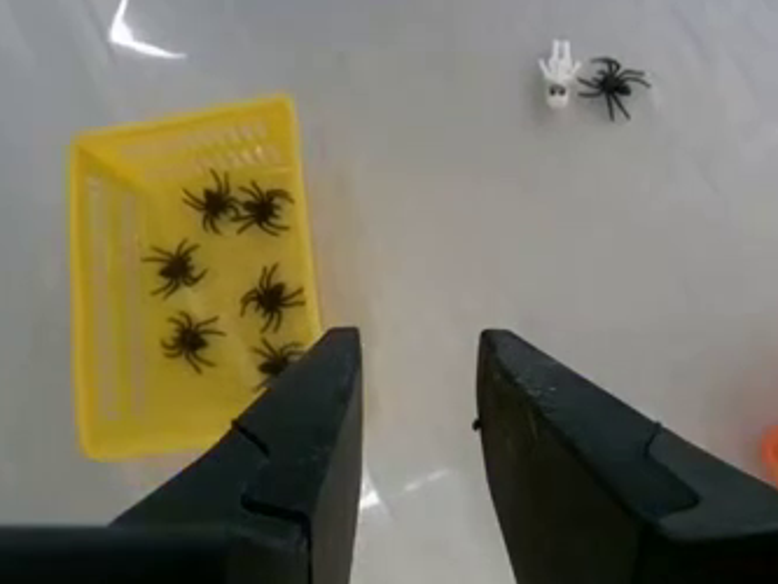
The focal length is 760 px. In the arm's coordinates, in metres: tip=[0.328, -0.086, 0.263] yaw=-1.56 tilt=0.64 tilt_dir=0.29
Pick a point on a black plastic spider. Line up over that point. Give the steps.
Black plastic spider: pixel (610, 85)
Going straight down, the gripper lands at: (498, 422)
Offset right in the picture ≈ 0.062 m
Offset up in the picture ≈ 0.163 m
Picture right, in the arm's axes = (cos(yaw), sin(yaw)) = (cos(-1.56), sin(-1.56)) = (0.011, -1.000)
Picture up, in the arm's axes = (-sin(yaw), cos(yaw)) = (1.000, 0.011)
Move = offset right · picture right + offset up · picture up = 0.062 · (0.011, -1.000) + 0.163 · (1.000, 0.011) = (0.164, -0.060) m
New position = tip + move = (0.328, -0.086) + (0.164, -0.060) = (0.492, -0.146) m
Length of the move = √(0.164² + (-0.060)²) = 0.175 m
Already lined up (within 0.02 m)? 0.175 ≥ 0.02, so no
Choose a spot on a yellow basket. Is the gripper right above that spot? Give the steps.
Yellow basket: pixel (153, 407)
Going straight down, the gripper lands at: (498, 422)
Offset right in the picture ≈ -0.168 m
Offset up in the picture ≈ 0.007 m
Picture right, in the arm's axes = (cos(yaw), sin(yaw)) = (cos(-1.56), sin(-1.56)) = (0.011, -1.000)
Picture up, in the arm's axes = (-sin(yaw), cos(yaw)) = (1.000, 0.011)
Move = offset right · picture right + offset up · picture up = -0.168 · (0.011, -1.000) + 0.007 · (1.000, 0.011) = (0.005, 0.168) m
New position = tip + move = (0.328, -0.086) + (0.005, 0.168) = (0.333, 0.082) m
Length of the move = √(0.005² + 0.168²) = 0.168 m
Lined up (within 0.02 m)? 0.168 ≥ 0.02, so no
